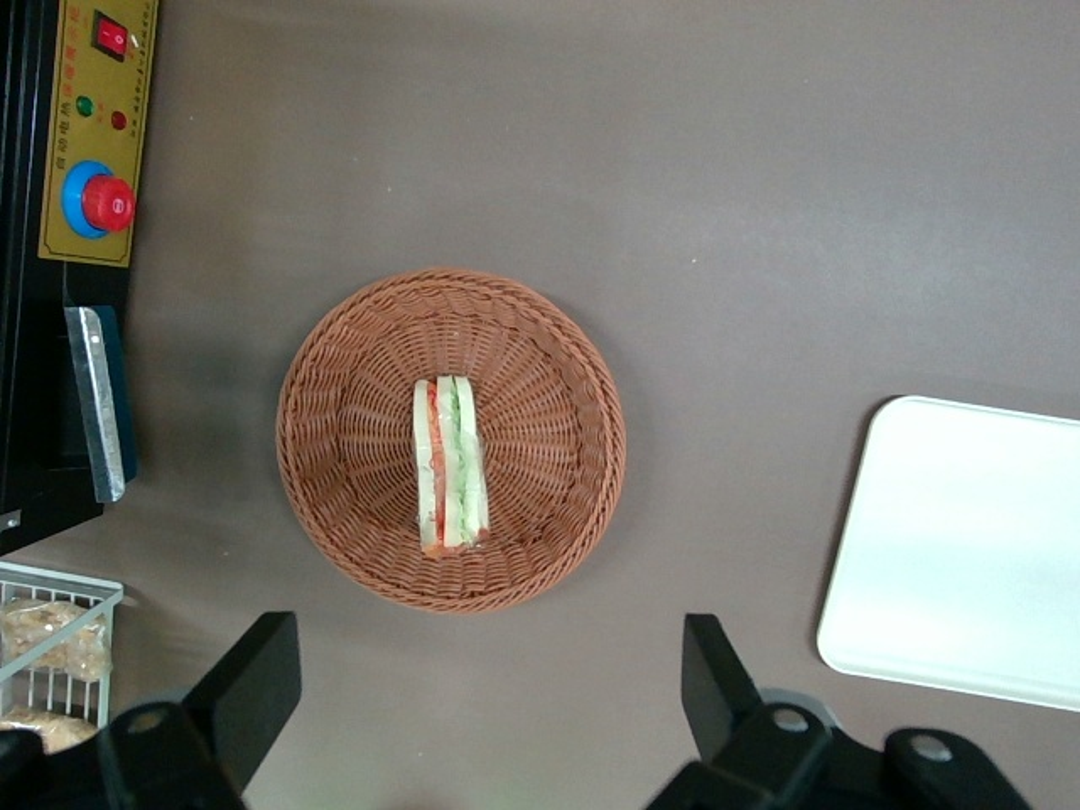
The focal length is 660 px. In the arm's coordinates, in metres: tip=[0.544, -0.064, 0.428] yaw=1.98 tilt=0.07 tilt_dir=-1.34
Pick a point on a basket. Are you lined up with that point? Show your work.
Basket: pixel (549, 414)
Going straight down, the gripper lands at: (561, 401)
Error right in the picture ≈ -0.010 m
Error up in the picture ≈ -0.011 m
Picture right, in the arm's axes = (cos(yaw), sin(yaw)) = (cos(1.98), sin(1.98)) = (-0.398, 0.917)
Picture up, in the arm's axes = (-sin(yaw), cos(yaw)) = (-0.917, -0.398)
Move = error right · picture right + error up · picture up = -0.010 · (-0.398, 0.917) + (-0.011) · (-0.917, -0.398) = (0.014, -0.005) m
Target = tip + move = (0.544, -0.064) + (0.014, -0.005) = (0.558, -0.069) m
Distance to move = √(0.014² + (-0.005)²) = 0.015 m
Lined up (within 0.02 m)? 0.015 < 0.02, so yes
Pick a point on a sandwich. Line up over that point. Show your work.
Sandwich: pixel (451, 488)
Going straight down, the gripper lands at: (561, 401)
Error right in the picture ≈ -0.080 m
Error up in the picture ≈ -0.055 m
Picture right, in the arm's axes = (cos(yaw), sin(yaw)) = (cos(1.98), sin(1.98)) = (-0.398, 0.917)
Picture up, in the arm's axes = (-sin(yaw), cos(yaw)) = (-0.917, -0.398)
Move = error right · picture right + error up · picture up = -0.080 · (-0.398, 0.917) + (-0.055) · (-0.917, -0.398) = (0.082, -0.051) m
Target = tip + move = (0.544, -0.064) + (0.082, -0.051) = (0.626, -0.115) m
Distance to move = √(0.082² + (-0.051)²) = 0.097 m
Lined up already (within 0.02 m)? 0.097 ≥ 0.02, so no
